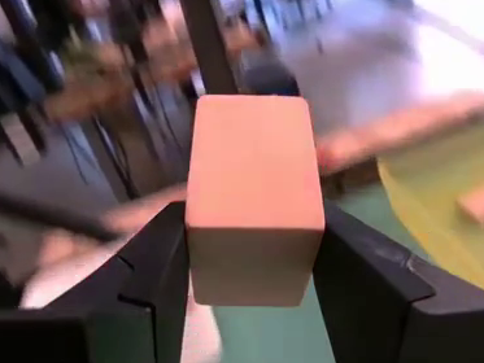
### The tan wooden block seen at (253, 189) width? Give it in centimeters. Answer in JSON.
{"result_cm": 3.1}

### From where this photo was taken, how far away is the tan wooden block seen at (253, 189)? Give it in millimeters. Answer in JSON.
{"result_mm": 98}

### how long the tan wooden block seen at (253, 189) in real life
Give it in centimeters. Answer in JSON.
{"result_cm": 5.7}

